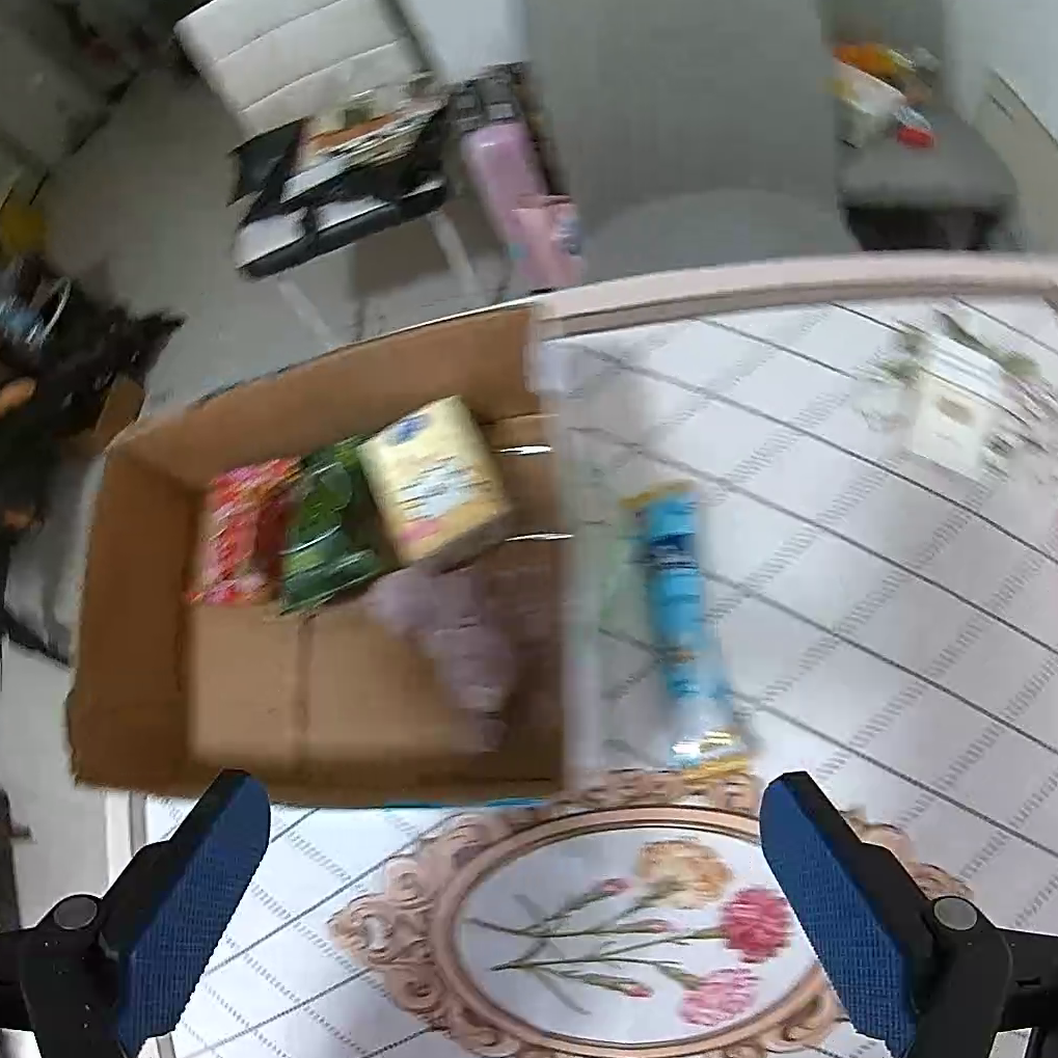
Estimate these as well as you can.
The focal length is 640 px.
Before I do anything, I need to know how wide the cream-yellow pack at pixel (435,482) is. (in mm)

75 mm

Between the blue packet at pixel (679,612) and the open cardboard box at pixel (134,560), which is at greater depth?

The open cardboard box

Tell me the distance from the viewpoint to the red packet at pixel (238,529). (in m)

0.431 m

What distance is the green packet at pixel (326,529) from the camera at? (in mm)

387 mm

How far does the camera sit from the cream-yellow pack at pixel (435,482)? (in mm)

372 mm

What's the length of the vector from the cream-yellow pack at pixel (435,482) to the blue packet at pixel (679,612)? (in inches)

6.3 in

